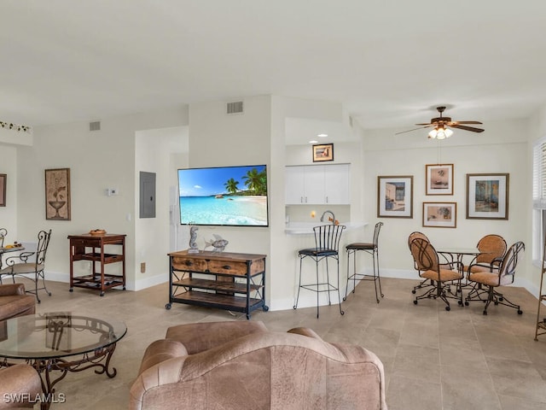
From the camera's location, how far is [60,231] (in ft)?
21.5

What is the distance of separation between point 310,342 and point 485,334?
135 inches

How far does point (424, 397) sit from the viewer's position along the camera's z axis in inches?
105

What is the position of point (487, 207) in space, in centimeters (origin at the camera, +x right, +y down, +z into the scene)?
(355, 5, 634)

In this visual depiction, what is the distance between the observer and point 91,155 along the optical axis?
6.26 metres

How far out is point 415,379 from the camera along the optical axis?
293 centimetres

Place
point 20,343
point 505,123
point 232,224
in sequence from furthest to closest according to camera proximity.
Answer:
point 505,123 → point 232,224 → point 20,343

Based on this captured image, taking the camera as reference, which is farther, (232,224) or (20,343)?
(232,224)

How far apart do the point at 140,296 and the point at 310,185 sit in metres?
3.57

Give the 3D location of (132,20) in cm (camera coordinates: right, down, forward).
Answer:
(-104, -136, 285)

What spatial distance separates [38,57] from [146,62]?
96 cm

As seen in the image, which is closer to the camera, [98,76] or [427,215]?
[98,76]

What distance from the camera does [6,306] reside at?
11.1ft

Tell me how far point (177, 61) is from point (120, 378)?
111 inches

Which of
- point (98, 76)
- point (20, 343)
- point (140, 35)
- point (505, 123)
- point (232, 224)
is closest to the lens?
point (20, 343)

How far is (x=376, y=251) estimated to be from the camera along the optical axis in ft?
21.2

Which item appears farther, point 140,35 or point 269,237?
point 269,237

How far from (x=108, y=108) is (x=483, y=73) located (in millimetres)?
4805

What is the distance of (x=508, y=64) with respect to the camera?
372 cm

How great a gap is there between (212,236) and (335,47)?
9.42 ft

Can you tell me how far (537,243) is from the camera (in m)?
5.64

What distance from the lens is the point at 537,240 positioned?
562cm

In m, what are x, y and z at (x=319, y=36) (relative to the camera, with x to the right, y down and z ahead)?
(0.38, -1.37, 3.12)
